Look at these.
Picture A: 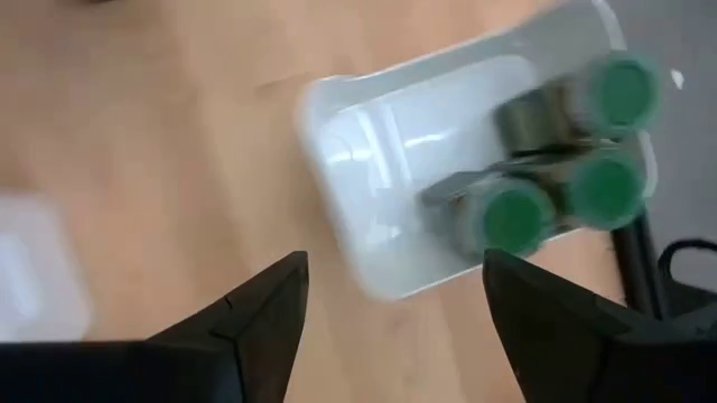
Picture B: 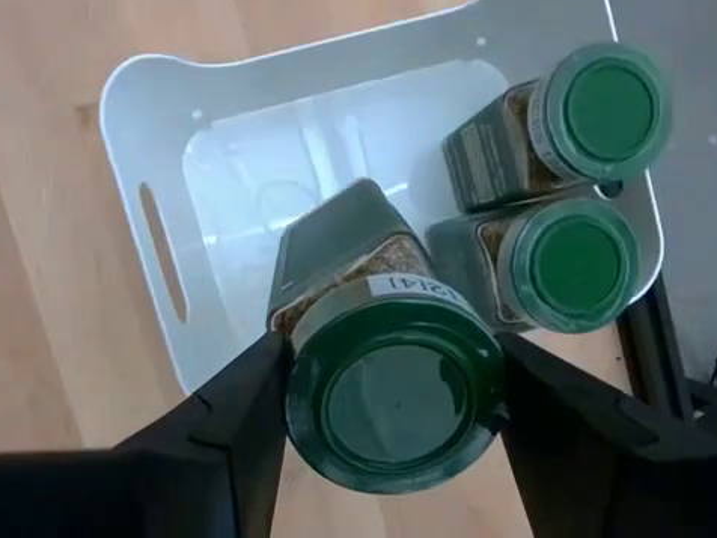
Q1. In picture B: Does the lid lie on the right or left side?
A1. right

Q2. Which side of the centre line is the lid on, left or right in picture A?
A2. right

